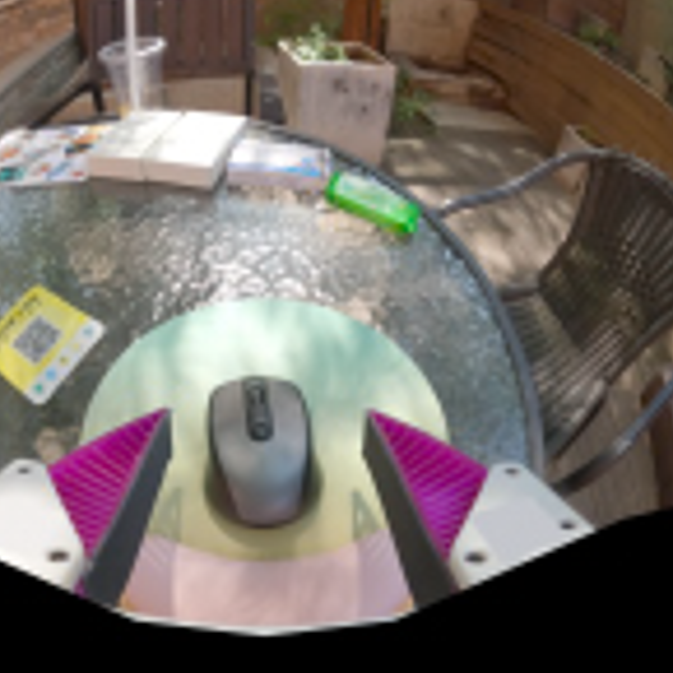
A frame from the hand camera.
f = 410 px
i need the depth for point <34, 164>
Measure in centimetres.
It's roughly 36.3 centimetres from the lens.
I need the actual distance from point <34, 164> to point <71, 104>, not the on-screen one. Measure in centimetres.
Straight line: 172.2 centimetres.
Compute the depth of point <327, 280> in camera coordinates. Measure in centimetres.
Somewhere near 32.4 centimetres.
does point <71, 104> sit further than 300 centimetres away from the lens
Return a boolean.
false
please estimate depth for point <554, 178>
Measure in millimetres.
2127 millimetres or so.
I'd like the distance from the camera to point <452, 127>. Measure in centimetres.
Its depth is about 228.1 centimetres.
